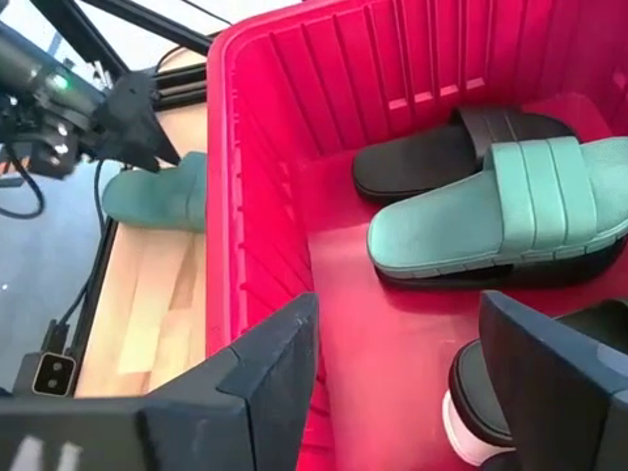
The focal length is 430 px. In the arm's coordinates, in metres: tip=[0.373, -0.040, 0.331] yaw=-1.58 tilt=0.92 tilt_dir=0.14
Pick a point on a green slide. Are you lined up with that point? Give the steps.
Green slide: pixel (526, 196)
Going straight down, the gripper lands at: (440, 444)
Gap right in the image ≈ 0.089 m
Gap up in the image ≈ 0.169 m
Image right, in the arm's axes = (cos(yaw), sin(yaw)) = (cos(-1.58), sin(-1.58)) = (-0.009, -1.000)
Image up, in the arm's axes = (-sin(yaw), cos(yaw)) = (1.000, -0.009)
Move = gap right * image right + gap up * image up = 0.089 * (-0.009, -1.000) + 0.169 * (1.000, -0.009) = (0.168, -0.091) m
Target = tip + move = (0.373, -0.040) + (0.168, -0.091) = (0.541, -0.131) m
Distance to move = sqrt(0.168^2 + (-0.091)^2) = 0.191 m
Lined up (within 0.02 m)? 0.191 >= 0.02, so no
